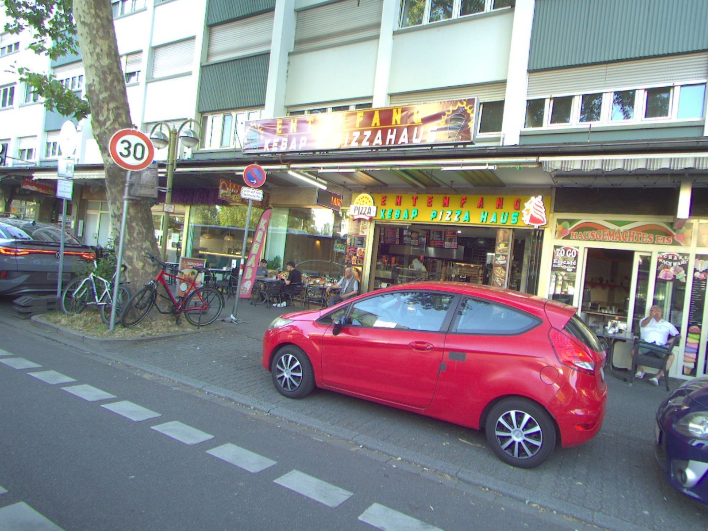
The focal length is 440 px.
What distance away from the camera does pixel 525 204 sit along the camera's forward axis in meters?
9.12

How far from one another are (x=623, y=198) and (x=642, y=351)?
112 inches

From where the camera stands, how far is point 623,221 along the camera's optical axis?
8.18 meters

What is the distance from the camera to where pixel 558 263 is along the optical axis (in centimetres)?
875

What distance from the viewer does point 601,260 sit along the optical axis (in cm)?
1263

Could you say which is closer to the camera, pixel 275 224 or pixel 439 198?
pixel 439 198

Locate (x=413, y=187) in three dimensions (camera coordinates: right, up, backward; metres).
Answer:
(1.49, 1.83, -10.72)

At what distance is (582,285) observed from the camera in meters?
8.53

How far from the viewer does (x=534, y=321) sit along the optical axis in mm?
3792

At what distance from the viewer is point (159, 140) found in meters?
10.8

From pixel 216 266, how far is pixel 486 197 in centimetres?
967

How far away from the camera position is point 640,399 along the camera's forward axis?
5990 mm

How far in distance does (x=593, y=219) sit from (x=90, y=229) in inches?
755

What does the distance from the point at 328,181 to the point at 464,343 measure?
320 inches

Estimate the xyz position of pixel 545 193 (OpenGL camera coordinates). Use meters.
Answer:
(4.06, 1.48, -9.03)

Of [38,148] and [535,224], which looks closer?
[535,224]

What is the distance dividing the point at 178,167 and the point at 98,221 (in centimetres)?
872

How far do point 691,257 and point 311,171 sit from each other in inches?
302

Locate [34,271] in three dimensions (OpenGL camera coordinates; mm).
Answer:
(-5845, -116, -8420)

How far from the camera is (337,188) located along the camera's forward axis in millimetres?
12026

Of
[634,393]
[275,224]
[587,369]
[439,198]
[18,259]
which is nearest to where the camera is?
[587,369]

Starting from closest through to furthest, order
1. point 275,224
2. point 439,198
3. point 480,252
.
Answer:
point 439,198 < point 275,224 < point 480,252

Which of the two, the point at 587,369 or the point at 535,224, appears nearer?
the point at 587,369
